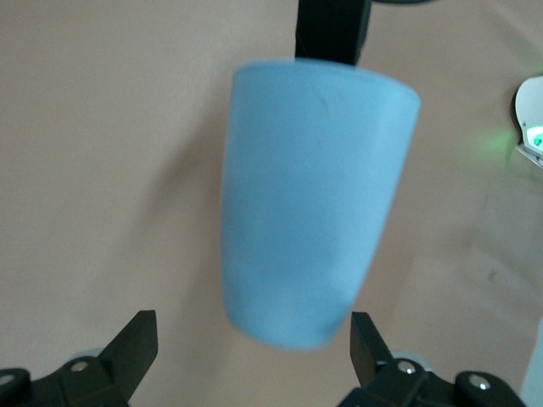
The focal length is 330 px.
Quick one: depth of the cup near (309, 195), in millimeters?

Somewhere near 196mm.

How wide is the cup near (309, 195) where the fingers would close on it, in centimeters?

Maybe 11.3cm.

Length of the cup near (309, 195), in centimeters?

Approximately 18.3cm.

